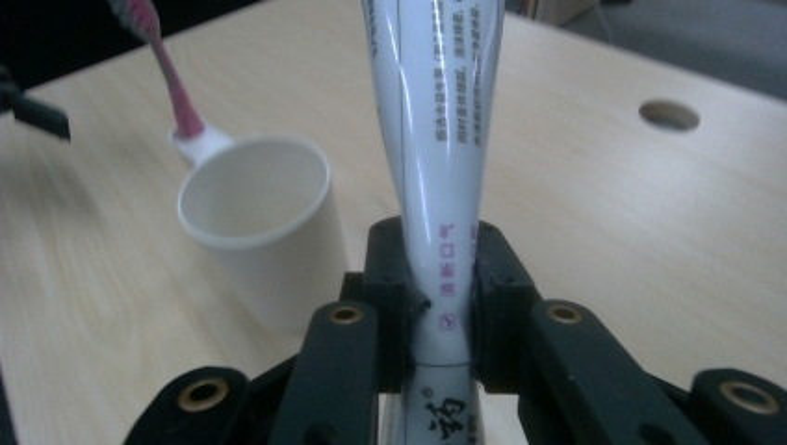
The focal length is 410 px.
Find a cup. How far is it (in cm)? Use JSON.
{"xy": [258, 214], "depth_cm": 24.5}
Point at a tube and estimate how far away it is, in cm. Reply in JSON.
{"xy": [433, 38], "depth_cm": 7.1}
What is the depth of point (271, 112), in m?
0.41
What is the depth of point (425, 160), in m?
0.07
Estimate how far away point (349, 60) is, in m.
0.47
